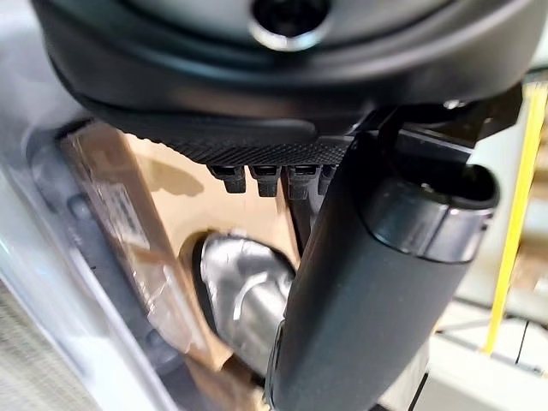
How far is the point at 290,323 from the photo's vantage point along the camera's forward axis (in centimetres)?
7.3

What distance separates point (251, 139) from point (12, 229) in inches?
5.94

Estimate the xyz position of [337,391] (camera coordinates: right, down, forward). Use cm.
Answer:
(1.4, 4.8, 7.2)

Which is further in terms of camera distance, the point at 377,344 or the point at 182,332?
the point at 182,332

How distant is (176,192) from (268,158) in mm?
198

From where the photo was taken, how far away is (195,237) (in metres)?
0.267

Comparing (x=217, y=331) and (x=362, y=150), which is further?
(x=217, y=331)

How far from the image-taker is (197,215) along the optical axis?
271mm

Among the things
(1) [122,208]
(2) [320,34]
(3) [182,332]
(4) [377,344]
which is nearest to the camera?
(2) [320,34]

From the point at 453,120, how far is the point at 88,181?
1.143 ft

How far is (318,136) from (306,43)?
0.073 feet

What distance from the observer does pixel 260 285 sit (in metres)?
0.281

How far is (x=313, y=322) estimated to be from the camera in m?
0.066

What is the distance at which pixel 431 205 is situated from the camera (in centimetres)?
4.8

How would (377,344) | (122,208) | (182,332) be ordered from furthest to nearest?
(182,332), (122,208), (377,344)

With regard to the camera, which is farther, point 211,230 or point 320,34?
point 211,230

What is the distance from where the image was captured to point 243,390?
1.100ft

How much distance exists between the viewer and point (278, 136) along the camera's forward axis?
0.199 feet

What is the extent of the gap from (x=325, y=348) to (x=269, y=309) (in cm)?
22.5

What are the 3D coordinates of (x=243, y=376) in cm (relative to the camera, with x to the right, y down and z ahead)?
(-5.4, 19.9, 32.5)

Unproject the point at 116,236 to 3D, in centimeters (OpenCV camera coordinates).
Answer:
(-20.3, 2.4, 31.1)

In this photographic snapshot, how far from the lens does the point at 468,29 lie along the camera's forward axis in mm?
39
